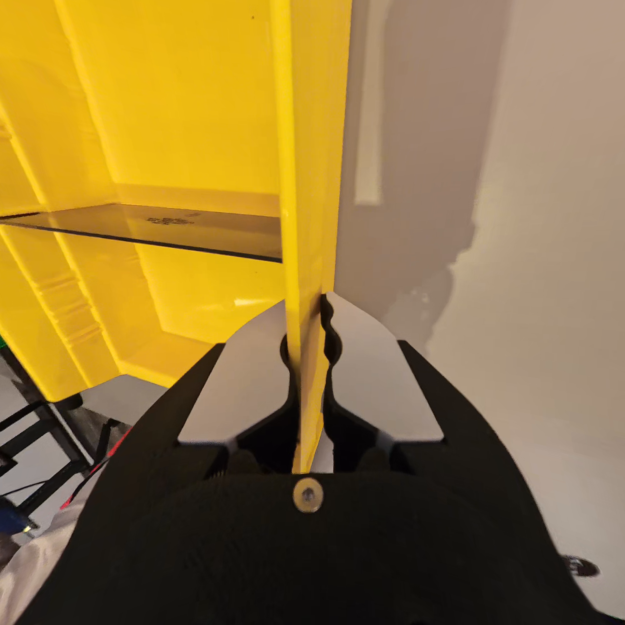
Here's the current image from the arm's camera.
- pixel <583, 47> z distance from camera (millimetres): 102
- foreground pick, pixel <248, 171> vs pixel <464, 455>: pixel <464, 455>
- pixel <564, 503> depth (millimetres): 212
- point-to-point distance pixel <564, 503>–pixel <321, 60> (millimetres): 334
